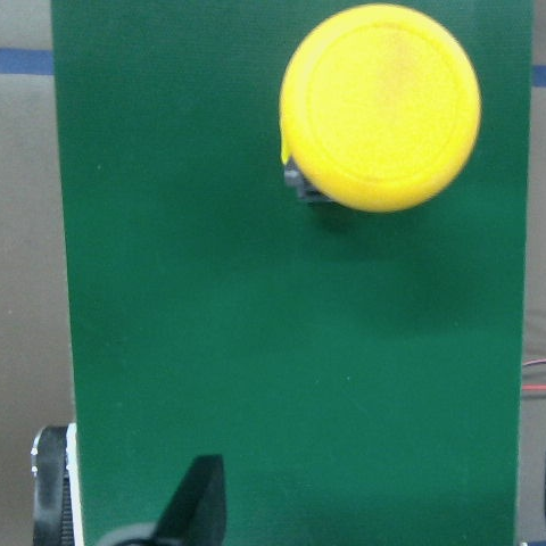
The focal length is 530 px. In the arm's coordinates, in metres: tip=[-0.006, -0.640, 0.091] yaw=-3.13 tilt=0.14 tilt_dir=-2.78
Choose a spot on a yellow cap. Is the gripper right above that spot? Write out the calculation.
Yellow cap: pixel (379, 99)
Going straight down, the gripper lands at: (369, 438)
Error right in the picture ≈ -0.006 m
Error up in the picture ≈ 0.098 m
Picture right, in the arm's axes = (cos(yaw), sin(yaw)) = (cos(-3.13), sin(-3.13)) = (-1.000, -0.012)
Picture up, in the arm's axes = (-sin(yaw), cos(yaw)) = (0.012, -1.000)
Move = error right × picture right + error up × picture up = -0.006 × (-1.000, -0.012) + 0.098 × (0.012, -1.000) = (0.007, -0.098) m
Goal = tip + move = (-0.006, -0.640) + (0.007, -0.098) = (0.001, -0.738) m
Distance to move = √(0.007² + (-0.098)²) = 0.098 m
Lined up (within 0.02 m)? 0.098 ≥ 0.02, so no
